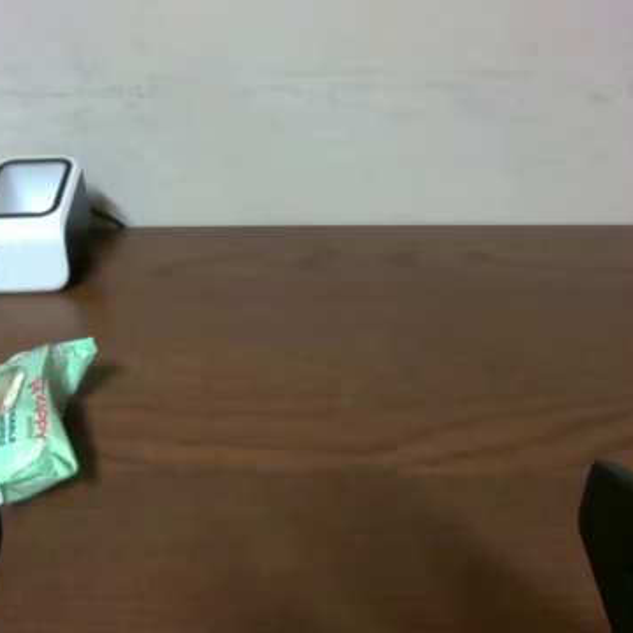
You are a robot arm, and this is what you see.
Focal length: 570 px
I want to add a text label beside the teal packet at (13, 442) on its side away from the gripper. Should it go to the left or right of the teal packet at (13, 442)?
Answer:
Left.
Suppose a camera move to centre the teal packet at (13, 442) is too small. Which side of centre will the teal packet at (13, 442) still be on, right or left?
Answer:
Left.
